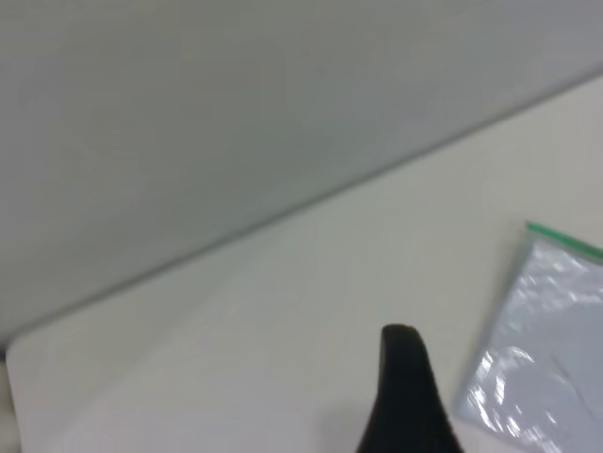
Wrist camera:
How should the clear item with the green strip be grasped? Gently, by pinching an edge
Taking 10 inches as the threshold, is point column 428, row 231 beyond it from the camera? Yes
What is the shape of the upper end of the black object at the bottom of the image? Its upper end is narrow and blunt, with rounded corners.
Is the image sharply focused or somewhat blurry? Somewhat blurry
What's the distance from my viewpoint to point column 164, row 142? About 20.3 inches
